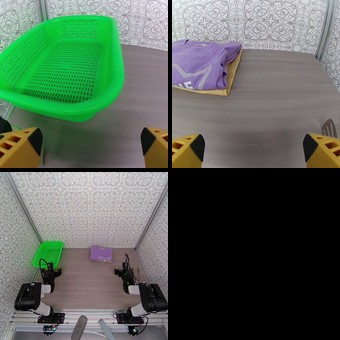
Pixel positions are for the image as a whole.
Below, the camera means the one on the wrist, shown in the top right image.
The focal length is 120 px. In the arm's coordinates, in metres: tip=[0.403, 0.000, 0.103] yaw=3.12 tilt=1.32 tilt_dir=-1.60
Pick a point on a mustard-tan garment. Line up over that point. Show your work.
Mustard-tan garment: at (232, 73)
Going straight down, the gripper lands at: (257, 161)
Error right in the image ~ -0.063 m
Error up in the image ~ 0.211 m
Image right, in the arm's axes = (cos(yaw), sin(yaw)) = (cos(3.12), sin(3.12)) = (-1.000, 0.022)
Image up, in the arm's axes = (-sin(yaw), cos(yaw)) = (-0.022, -1.000)
Move = error right * image right + error up * image up = -0.063 * (-1.000, 0.022) + 0.211 * (-0.022, -1.000) = (0.058, -0.212) m
New position = tip + move = (0.403, 0.000) + (0.058, -0.212) = (0.461, -0.212) m
Distance to move = sqrt(0.058**2 + (-0.212)**2) = 0.220 m
Lined up before moving (within 0.02 m)? 0.220 >= 0.02, so no
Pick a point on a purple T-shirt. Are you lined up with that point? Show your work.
Purple T-shirt: at (193, 64)
Going straight down, the gripper lands at: (257, 161)
Error right in the image ~ -0.146 m
Error up in the image ~ 0.175 m
Image right, in the arm's axes = (cos(yaw), sin(yaw)) = (cos(3.12), sin(3.12)) = (-1.000, 0.022)
Image up, in the arm's axes = (-sin(yaw), cos(yaw)) = (-0.022, -1.000)
Move = error right * image right + error up * image up = -0.146 * (-1.000, 0.022) + 0.175 * (-0.022, -1.000) = (0.142, -0.178) m
New position = tip + move = (0.403, 0.000) + (0.142, -0.178) = (0.545, -0.178) m
Distance to move = sqrt(0.142**2 + (-0.178)**2) = 0.228 m
Lined up (within 0.02 m)? 0.228 >= 0.02, so no
